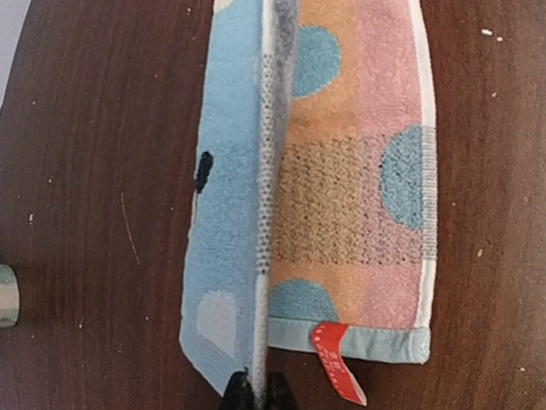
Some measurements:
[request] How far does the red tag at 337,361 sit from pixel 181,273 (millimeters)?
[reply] 109 millimeters
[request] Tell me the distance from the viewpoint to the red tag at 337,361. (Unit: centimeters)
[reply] 15.8 centimeters
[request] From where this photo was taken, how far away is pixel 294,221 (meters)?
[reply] 0.185 meters
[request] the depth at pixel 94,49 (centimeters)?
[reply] 30.2 centimeters
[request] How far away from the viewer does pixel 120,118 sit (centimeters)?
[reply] 26.6 centimeters
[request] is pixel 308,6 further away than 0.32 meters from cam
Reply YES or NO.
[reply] NO
